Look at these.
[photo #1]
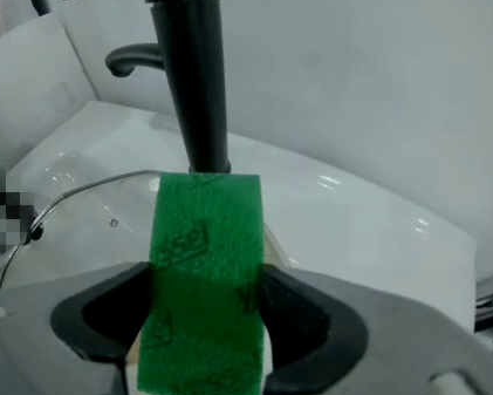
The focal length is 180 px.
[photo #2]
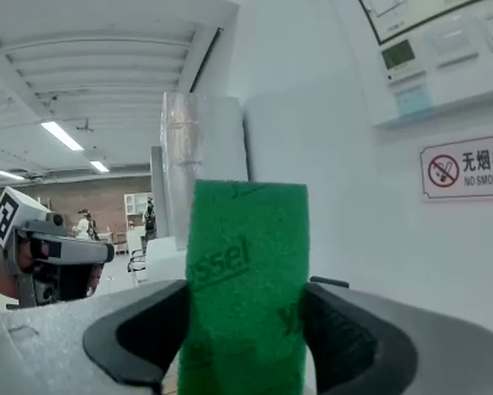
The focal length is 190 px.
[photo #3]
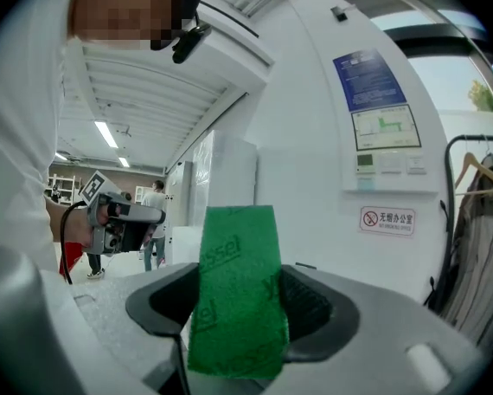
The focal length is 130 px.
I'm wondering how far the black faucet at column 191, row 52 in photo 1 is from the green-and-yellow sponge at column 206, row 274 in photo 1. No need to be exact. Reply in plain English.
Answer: 132 mm or so.
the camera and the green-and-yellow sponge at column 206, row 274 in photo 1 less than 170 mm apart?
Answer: yes
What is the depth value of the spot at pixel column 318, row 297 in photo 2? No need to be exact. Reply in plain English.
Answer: Depth: 76 mm.
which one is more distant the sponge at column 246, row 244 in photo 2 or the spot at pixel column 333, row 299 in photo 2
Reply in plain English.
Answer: Farther: the sponge at column 246, row 244 in photo 2
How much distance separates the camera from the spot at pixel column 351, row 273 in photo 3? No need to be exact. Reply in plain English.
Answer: Roughly 483 mm from the viewpoint.
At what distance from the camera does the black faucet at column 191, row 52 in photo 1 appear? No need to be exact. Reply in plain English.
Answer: It's 75 mm away.
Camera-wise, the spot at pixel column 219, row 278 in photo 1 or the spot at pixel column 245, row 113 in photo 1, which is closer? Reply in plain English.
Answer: The spot at pixel column 219, row 278 in photo 1 is the nearer one.
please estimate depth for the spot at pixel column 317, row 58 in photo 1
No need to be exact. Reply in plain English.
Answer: About 131 mm from the camera.
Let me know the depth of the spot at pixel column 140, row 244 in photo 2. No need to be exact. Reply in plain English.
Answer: Close to 5166 mm.
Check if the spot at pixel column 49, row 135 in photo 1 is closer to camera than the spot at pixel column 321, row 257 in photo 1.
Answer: no
